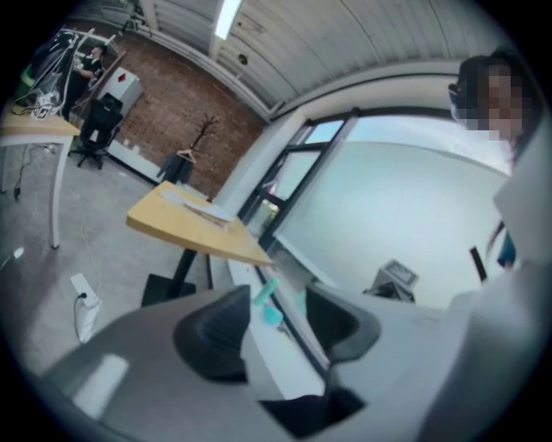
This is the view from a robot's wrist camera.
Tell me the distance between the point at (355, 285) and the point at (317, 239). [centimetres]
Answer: Estimated: 44.9 centimetres.
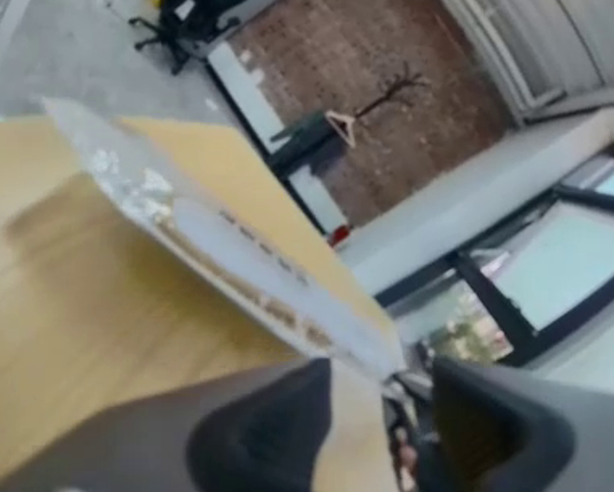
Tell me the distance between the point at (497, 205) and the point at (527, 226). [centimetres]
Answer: Estimated: 26.4 centimetres.
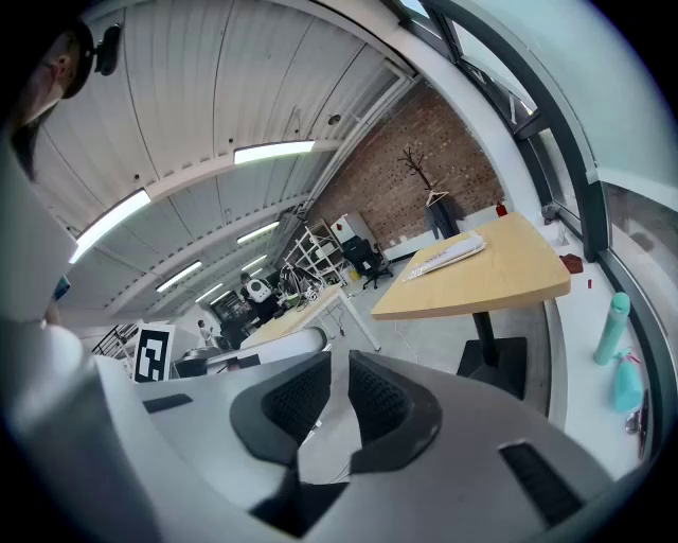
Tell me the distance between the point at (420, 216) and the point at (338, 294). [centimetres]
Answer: Estimated: 239.1 centimetres.
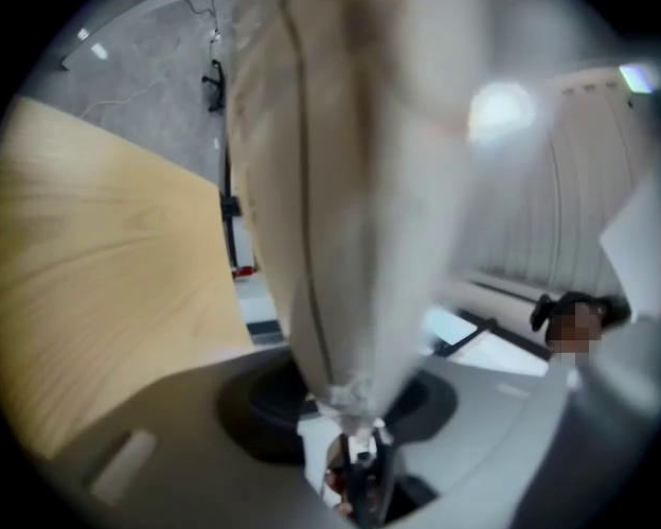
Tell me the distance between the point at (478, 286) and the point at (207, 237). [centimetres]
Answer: Estimated: 202.8 centimetres.
